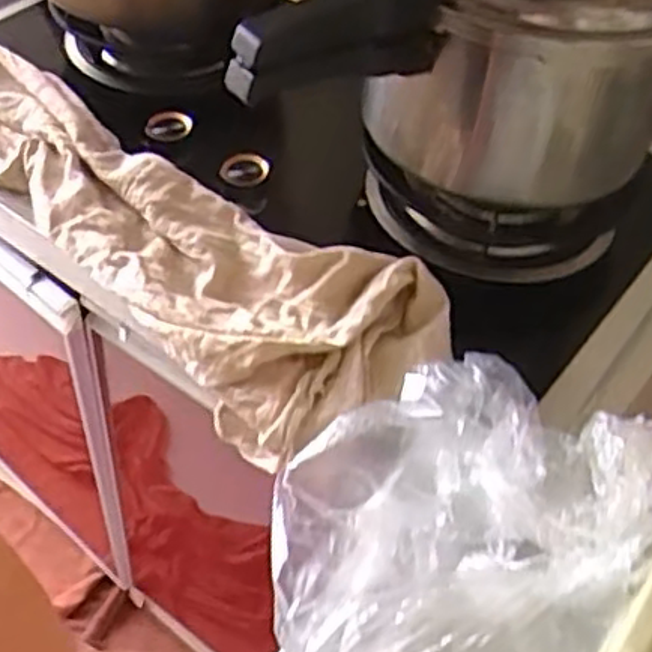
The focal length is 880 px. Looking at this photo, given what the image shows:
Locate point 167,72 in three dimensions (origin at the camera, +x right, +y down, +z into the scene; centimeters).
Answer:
(-16.7, -26.7, 90.9)

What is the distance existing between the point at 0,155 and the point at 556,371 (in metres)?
0.52

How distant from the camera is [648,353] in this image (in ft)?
2.35

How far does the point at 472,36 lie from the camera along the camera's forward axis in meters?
0.57

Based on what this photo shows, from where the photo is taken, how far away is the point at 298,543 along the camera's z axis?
1.673 feet

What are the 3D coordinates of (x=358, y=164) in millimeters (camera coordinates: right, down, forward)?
(28, -141, 763)

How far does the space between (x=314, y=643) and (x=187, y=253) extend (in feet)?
1.11

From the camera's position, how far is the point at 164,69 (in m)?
0.91

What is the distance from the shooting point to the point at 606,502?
19.81 inches

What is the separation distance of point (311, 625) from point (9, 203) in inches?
19.22

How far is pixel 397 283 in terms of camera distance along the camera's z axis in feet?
2.23

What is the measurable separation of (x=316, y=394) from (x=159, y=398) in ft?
3.26

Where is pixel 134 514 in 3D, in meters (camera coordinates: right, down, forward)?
(-0.314, 0.308, 1.447)

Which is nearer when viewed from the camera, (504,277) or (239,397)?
(239,397)

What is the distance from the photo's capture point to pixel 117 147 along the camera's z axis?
0.79 metres

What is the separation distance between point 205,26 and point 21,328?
942 mm

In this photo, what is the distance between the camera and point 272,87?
54.8cm

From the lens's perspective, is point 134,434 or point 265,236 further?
point 134,434

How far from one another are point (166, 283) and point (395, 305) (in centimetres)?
18.7

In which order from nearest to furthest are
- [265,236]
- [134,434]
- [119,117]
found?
[265,236] → [119,117] → [134,434]

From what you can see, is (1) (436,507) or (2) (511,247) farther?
(2) (511,247)

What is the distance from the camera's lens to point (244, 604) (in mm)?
1319

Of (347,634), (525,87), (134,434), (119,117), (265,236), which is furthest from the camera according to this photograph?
(134,434)
